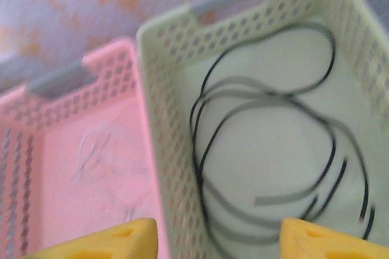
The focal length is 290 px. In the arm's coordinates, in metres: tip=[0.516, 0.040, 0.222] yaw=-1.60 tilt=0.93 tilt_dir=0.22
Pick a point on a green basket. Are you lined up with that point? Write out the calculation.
Green basket: pixel (164, 132)
Spot straight below the gripper: (287, 248)
Offset right in the image ≈ -0.099 m
Offset up in the image ≈ 0.101 m
Image right, in the arm's axes = (cos(yaw), sin(yaw)) = (cos(-1.60), sin(-1.60)) = (-0.029, -1.000)
Image up, in the arm's axes = (-sin(yaw), cos(yaw)) = (1.000, -0.029)
Move = offset right × image right + offset up × image up = -0.099 × (-0.029, -1.000) + 0.101 × (1.000, -0.029) = (0.104, 0.096) m
Target = tip + move = (0.516, 0.040) + (0.104, 0.096) = (0.620, 0.136) m
Distance to move = √(0.104² + 0.096²) = 0.142 m
Lined up (within 0.02 m)? 0.142 ≥ 0.02, so no
